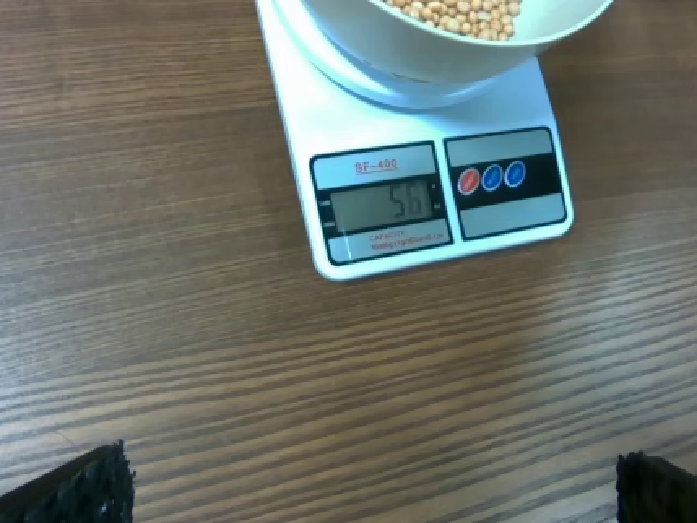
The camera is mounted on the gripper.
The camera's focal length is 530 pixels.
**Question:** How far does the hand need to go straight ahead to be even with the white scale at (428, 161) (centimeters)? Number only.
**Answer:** 20.7

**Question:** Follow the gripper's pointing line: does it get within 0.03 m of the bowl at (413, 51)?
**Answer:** Nope.

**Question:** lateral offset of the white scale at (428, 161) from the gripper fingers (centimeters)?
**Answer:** right by 2.1

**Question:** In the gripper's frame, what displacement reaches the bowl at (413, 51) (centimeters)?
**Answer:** right by 1.0, up by 6.7, forward by 15.9

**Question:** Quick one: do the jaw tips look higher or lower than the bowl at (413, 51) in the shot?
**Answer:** Lower.

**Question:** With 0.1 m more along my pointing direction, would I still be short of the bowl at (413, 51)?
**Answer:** Yep.

